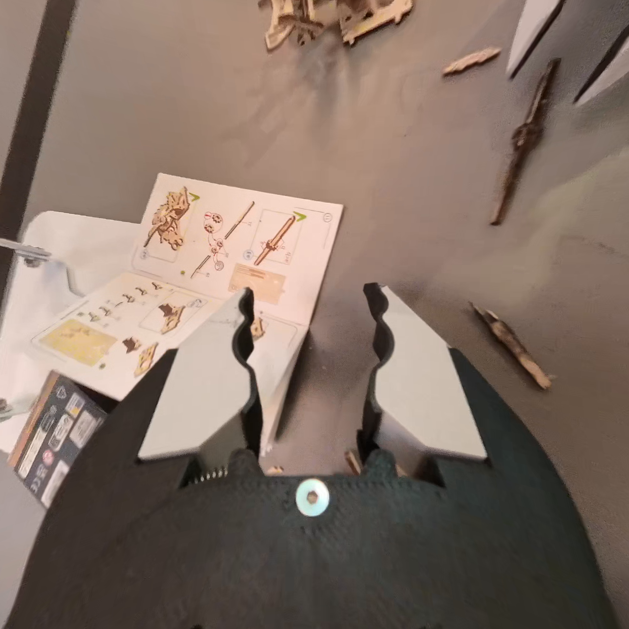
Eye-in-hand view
[INFO] less depth (the spot at pixel (211, 404) vs the spot at pixel (149, 152)): the spot at pixel (211, 404)
[INFO] how much farther the spot at pixel (26, 385) is than the spot at pixel (625, 137): 9.2 cm
[INFO] depth to the spot at pixel (480, 393): 7.4 cm
[INFO] estimated 3D distance, the spot at pixel (26, 385) to the spot at pixel (480, 393): 35.5 cm
[INFO] measured depth of the spot at pixel (301, 350): 18.6 cm
[INFO] the spot at pixel (564, 32) z distance from camera: 16.0 cm
[INFO] measured distance the spot at pixel (625, 137) to the spot at pixel (149, 152): 33.5 cm
